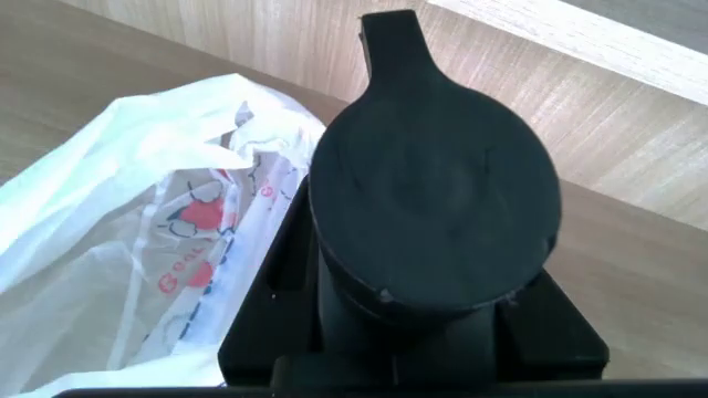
3D distance between point <24, 251> and point <74, 252> - 71 millimetres
distance camera to point <25, 238> - 217 millimetres
point <24, 251> or point <74, 252> in front - Point <24, 251>
dist point <21, 258> to point <70, 186> - 52 millimetres
3D distance between point <112, 363> and point <25, 238> - 118 millimetres
